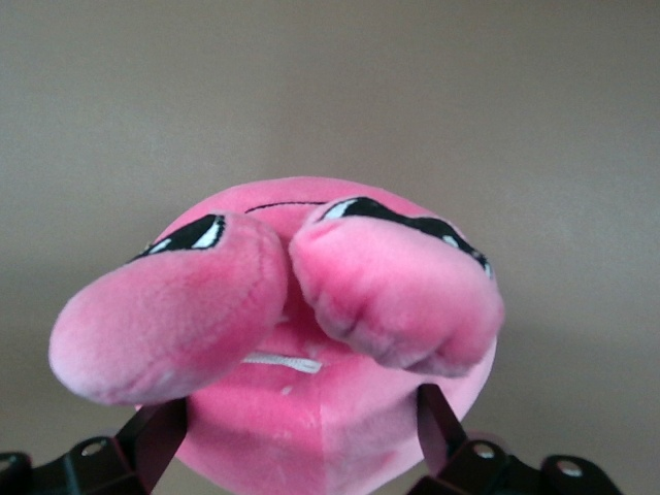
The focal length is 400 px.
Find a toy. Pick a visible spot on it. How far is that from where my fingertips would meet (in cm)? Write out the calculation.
Where the fingertips would meet: at (306, 394), depth ≈ 16.4 cm
Toy: at (296, 304), depth ≈ 12.6 cm
Ahead = object depth − fingertip depth = 12.6 − 16.4 = -3.8 cm
Right of the fingertips ≈ -0.1 cm
Down from the fingertips ≈ -4.2 cm
Distance = √(ahead² + right² + down²) = √((-3.8)² + (-0.1)² + (-4.2)²) = 5.7 cm
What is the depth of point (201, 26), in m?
0.27
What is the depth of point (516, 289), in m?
0.27
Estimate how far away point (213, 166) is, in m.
0.27
